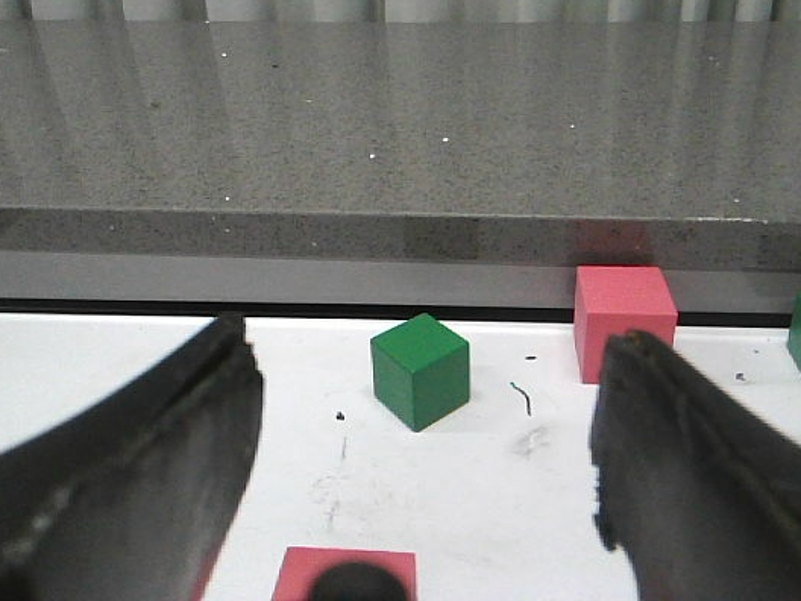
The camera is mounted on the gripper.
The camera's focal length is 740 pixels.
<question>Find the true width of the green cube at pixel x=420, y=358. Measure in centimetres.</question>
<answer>It's about 7.3 cm across.</answer>
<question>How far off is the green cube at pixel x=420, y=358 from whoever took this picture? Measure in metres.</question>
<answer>0.474 m from the camera.</answer>
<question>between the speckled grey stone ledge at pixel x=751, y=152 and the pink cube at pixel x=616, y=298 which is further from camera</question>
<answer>The speckled grey stone ledge is more distant.</answer>
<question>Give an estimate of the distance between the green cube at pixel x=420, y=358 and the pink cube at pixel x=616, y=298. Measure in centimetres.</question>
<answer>That's roughly 14.3 cm.</answer>
